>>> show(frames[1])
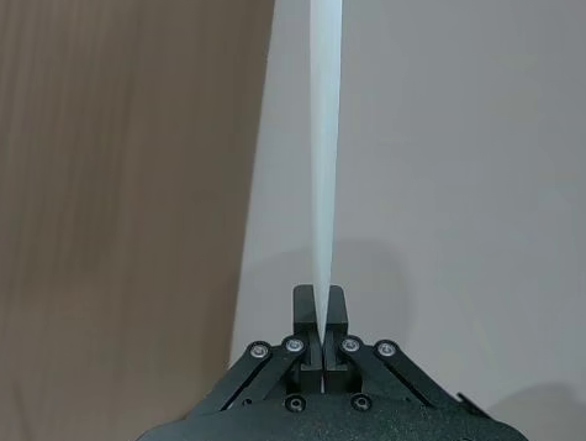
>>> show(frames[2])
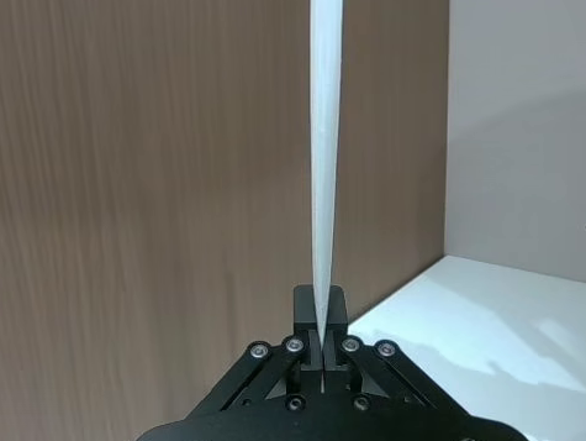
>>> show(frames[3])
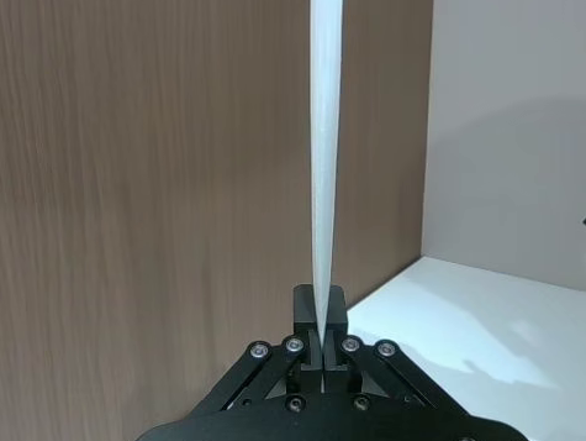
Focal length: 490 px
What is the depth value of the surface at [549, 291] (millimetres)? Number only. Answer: 666
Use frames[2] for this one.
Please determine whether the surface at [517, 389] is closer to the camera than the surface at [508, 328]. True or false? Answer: True.
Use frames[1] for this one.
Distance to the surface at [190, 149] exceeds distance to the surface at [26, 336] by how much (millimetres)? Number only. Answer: 182
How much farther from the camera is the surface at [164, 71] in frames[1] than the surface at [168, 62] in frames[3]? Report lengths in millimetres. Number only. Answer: 155
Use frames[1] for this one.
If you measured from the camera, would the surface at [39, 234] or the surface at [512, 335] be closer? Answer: surface at [39, 234]
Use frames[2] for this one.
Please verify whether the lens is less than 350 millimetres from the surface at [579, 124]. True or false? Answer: False.
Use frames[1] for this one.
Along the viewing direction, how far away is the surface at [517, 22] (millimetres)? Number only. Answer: 611
